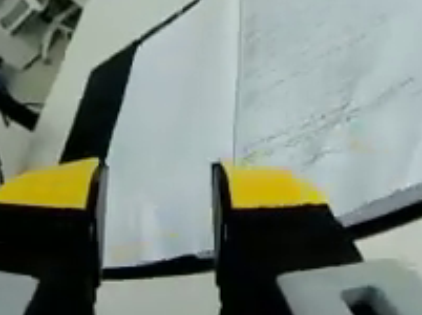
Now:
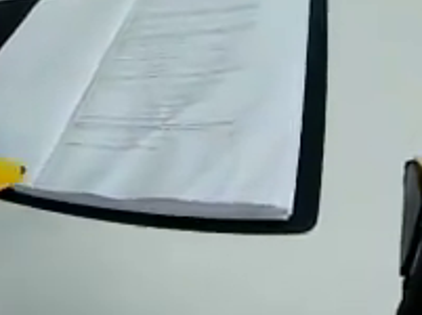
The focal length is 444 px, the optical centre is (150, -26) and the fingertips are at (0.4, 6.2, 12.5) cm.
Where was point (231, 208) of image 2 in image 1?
out of view
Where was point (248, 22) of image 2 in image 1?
out of view
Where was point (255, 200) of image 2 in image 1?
out of view
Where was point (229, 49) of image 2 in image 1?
[366, 2]
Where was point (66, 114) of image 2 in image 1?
[227, 153]
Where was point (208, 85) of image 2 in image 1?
[366, 50]
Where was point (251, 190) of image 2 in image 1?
out of view
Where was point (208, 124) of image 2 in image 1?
[391, 92]
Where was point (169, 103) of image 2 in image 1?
[335, 90]
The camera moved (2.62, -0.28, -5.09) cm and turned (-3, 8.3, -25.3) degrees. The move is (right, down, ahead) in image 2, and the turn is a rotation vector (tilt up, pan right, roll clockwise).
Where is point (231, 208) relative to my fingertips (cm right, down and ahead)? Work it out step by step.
Match in image 1: out of view, so can't triangulate
Estimated depth ≈ 22.9 cm
Right of the camera ≈ 4.7 cm
Down from the camera ≈ 13.6 cm
From the fingertips = (right, down, depth) - fingertips = (4.7, 13.6, 22.9) - (0.4, 6.2, 12.5) = (4.3, 7.4, 10.4) cm
Between the fingers? no
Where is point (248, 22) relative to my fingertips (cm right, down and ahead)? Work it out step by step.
Match in image 1: out of view, so can't triangulate
Estimated depth ≈ 37.1 cm
Right of the camera ≈ 8.4 cm
Down from the camera ≈ 4.1 cm
From the fingertips = (right, down, depth) - fingertips = (8.4, 4.1, 37.1) - (0.4, 6.2, 12.5) = (8.0, -2.1, 24.6) cm
Between the fingers? no
